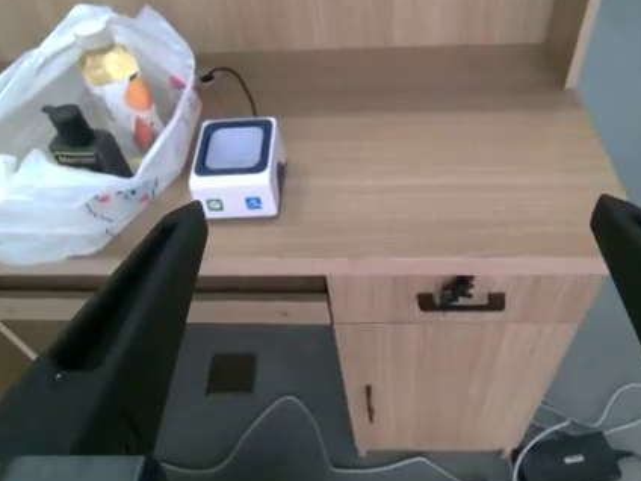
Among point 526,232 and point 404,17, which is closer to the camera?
point 526,232

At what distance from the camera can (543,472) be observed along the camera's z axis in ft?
3.19

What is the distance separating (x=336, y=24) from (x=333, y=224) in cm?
34.8

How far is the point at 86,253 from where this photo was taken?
1.727 ft

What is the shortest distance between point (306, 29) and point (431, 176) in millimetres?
321

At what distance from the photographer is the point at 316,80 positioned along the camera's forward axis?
68.7 cm

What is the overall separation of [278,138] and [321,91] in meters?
0.15

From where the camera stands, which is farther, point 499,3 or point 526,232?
point 499,3

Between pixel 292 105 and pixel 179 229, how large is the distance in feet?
1.90

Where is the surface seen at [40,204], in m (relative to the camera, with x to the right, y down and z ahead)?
(-0.276, -0.035, 0.508)

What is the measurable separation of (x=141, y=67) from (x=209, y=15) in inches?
5.75

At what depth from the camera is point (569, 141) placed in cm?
57.2

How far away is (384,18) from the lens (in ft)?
2.27

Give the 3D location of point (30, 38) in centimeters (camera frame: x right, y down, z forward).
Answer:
(-44.0, -30.9, 78.2)

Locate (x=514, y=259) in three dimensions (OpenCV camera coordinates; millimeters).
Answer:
(193, 18, 472)

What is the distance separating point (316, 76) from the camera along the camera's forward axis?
692 millimetres

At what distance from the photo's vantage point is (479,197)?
0.53m

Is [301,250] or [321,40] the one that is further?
[321,40]

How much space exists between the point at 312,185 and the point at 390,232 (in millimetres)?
111

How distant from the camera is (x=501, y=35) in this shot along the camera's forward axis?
690mm

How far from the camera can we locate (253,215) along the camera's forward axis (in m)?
0.53
